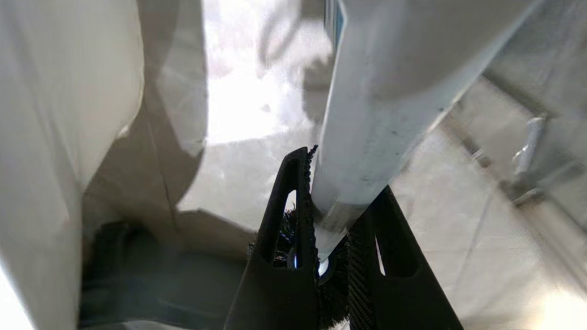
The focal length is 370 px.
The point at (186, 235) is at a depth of 27.2 inches.
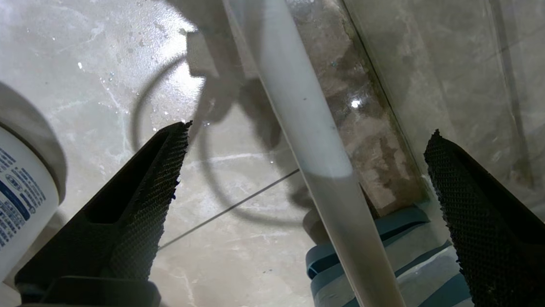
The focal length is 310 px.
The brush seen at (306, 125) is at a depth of 3.7 inches.
